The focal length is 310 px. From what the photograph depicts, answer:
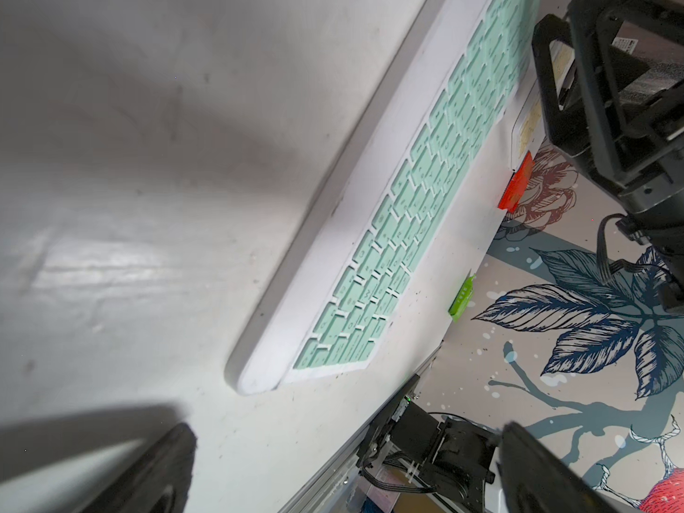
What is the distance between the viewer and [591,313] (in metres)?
0.606

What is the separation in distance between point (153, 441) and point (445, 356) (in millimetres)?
747

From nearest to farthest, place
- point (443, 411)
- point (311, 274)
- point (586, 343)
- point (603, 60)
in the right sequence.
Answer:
point (311, 274) < point (603, 60) < point (586, 343) < point (443, 411)

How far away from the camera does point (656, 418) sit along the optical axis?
551 mm

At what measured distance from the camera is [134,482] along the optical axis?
7.0 centimetres

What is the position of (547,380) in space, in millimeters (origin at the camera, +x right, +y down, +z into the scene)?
(421, 238, 641)

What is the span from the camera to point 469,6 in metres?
0.122

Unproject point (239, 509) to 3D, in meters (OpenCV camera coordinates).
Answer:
(-0.053, 0.124, 0.164)

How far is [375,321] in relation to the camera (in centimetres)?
19.8

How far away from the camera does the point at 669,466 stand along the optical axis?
0.541 m

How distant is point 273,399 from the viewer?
0.139 meters

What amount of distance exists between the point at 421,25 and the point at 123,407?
0.135m

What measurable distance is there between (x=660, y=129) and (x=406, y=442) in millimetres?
422

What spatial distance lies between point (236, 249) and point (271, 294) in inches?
0.95

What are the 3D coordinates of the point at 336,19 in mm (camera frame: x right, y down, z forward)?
(-1, -53, 76)

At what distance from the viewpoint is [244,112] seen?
67 mm

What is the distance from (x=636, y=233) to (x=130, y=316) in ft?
0.867

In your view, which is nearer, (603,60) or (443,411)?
(603,60)

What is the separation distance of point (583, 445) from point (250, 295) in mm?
786

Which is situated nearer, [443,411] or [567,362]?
[567,362]

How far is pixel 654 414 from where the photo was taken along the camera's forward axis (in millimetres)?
552

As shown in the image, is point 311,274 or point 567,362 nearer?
point 311,274

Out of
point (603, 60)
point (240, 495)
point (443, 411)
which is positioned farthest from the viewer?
point (443, 411)
